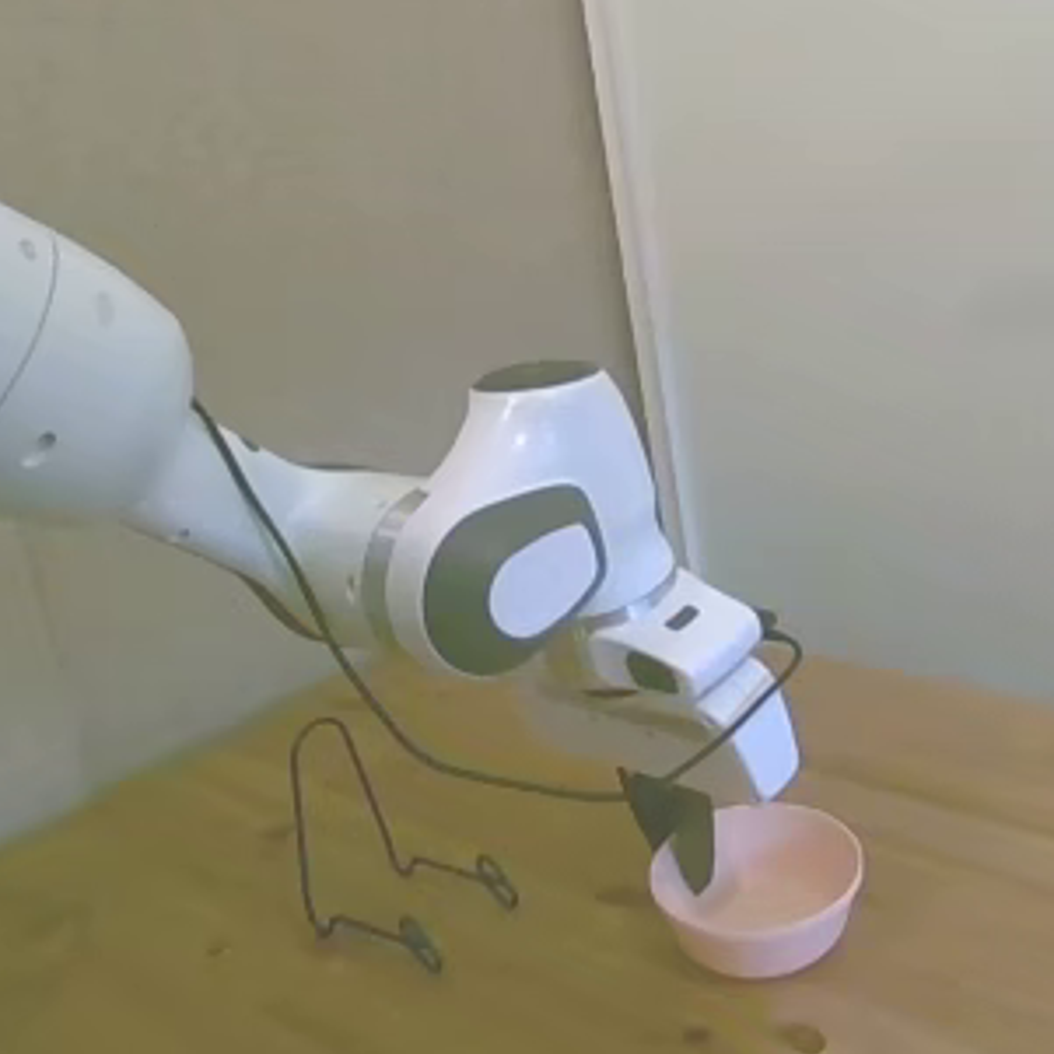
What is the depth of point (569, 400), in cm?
70.4
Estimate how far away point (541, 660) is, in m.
0.82
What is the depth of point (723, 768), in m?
0.76
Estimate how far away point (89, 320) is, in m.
0.50
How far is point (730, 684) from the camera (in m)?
0.74
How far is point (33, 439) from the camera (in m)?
0.49
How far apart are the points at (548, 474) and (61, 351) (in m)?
0.26
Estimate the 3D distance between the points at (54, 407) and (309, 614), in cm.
24.7
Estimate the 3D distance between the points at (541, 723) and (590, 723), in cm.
4.9
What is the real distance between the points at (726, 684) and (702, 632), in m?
0.03
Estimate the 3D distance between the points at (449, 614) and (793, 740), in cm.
21.7
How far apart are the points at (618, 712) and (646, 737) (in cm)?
2.4
